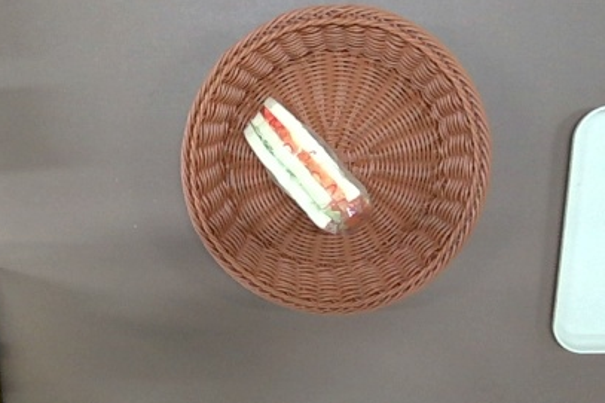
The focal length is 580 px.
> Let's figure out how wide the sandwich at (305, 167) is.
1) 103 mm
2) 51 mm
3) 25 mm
2)
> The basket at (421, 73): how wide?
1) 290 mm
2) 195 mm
1)
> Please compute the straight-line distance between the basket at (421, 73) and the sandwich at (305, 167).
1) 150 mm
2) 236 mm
1)
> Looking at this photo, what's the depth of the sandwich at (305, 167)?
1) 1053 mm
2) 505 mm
2)
